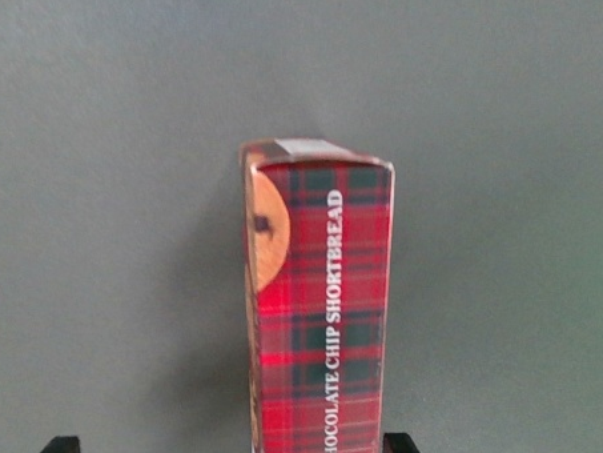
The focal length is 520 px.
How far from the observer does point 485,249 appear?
0.854 ft

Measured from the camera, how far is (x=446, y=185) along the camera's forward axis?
0.815 ft

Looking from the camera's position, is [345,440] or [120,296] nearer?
[345,440]

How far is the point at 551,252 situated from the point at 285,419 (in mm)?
174

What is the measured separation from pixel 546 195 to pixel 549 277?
1.71 inches

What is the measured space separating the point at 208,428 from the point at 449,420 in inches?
5.18

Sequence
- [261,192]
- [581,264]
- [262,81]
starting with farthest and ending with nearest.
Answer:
[581,264] > [262,81] > [261,192]

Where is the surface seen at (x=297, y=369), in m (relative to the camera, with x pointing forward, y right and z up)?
(0.159, -0.001, -0.045)

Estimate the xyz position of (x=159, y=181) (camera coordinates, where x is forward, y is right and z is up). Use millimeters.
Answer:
(225, -63, 19)

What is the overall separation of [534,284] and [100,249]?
21.4 cm

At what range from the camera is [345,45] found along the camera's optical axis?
0.737 feet

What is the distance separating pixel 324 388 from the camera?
0.534ft

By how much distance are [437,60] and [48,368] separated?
0.746ft

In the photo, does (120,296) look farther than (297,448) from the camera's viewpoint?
Yes

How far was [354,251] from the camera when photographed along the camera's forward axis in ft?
0.50

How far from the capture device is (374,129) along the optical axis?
0.772ft

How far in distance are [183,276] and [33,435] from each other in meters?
0.11

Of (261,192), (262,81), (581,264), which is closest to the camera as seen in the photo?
(261,192)

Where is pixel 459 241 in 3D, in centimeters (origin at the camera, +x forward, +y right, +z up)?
(25.7, 7.7, -0.8)

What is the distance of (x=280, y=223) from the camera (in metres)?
0.15

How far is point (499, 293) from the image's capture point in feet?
0.88

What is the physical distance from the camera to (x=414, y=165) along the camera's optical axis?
0.798 feet

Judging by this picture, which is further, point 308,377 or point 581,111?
point 581,111
